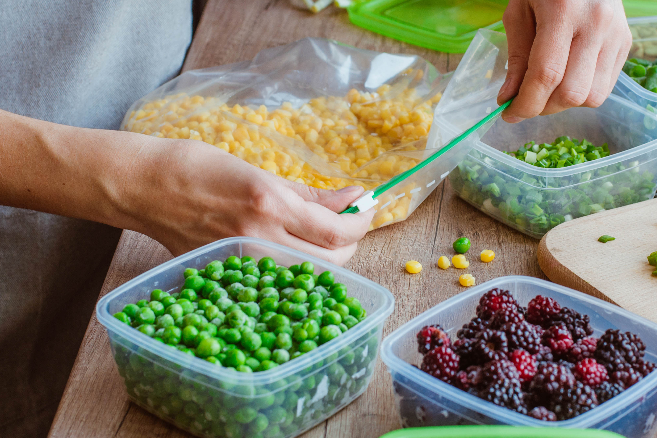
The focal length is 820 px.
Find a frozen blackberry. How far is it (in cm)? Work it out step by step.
Position in the image: (619, 350)
Edge pixels: (595, 353), (645, 346)
Apparent size = √((645 - 595)² + (353 - 346)²) = 50 px
Physical size ≈ 2.4 cm
Depth = focal length · physical size / apparent size = 820 · 2.4 / 50 = 39.4 cm
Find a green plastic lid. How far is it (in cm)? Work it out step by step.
Position in the image: (497, 431)
Edge pixels: (382, 435), (621, 436)
Apparent size = √((621 - 382)² + (436 - 435)²) = 239 px
Physical size ≈ 9.9 cm
Depth = focal length · physical size / apparent size = 820 · 9.9 / 239 = 34.0 cm
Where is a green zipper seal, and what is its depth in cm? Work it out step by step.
Position in the image: (431, 157)
Edge pixels: (340, 213), (512, 102)
Apparent size = √((512 - 340)² + (213 - 102)²) = 205 px
Physical size ≈ 13.1 cm
Depth = focal length · physical size / apparent size = 820 · 13.1 / 205 = 52.4 cm
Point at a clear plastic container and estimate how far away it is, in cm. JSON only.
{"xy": [479, 411], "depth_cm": 36.7}
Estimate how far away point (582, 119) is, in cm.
67.5
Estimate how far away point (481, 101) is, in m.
0.603
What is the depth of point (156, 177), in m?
0.487
